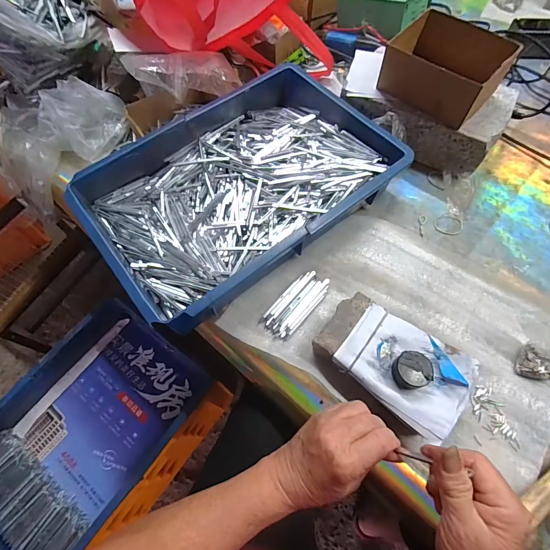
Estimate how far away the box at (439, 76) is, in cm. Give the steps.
Opposite edges: (391, 39), (492, 94)
Real size ≈ 17.4 cm
Size in the image = √((492 − 391)² + (94 − 39)²) = 115 px
Focal length ≈ 330 px
Depth = focal length × real size ÷ size in the image = 330 × 17.4 ÷ 115 = 49.9 cm
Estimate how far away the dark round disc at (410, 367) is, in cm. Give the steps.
Opposite edges: (391, 370), (433, 370)
Real size ≈ 4.8 cm
Size in the image = 433 − 391 = 42 px
Depth = focal length × real size ÷ size in the image = 330 × 4.8 ÷ 42 = 37.7 cm
